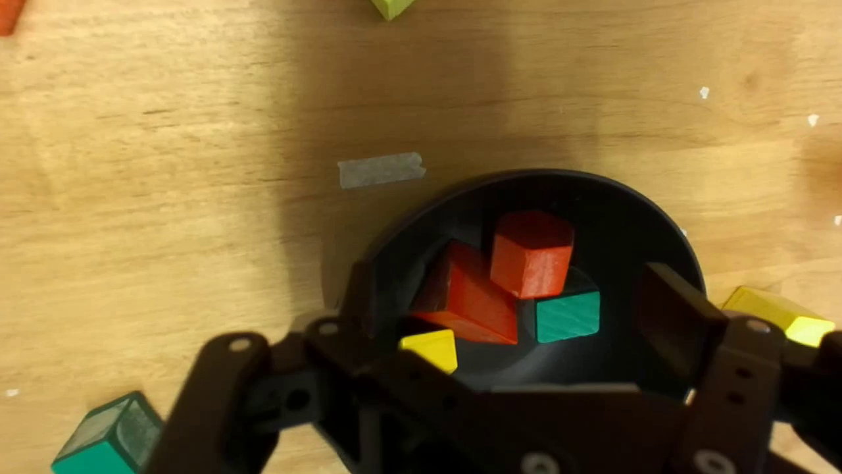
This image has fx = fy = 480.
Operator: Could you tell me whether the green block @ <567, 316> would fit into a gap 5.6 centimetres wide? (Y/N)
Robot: Y
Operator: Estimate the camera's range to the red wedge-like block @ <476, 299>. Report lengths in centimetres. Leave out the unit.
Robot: 22.4
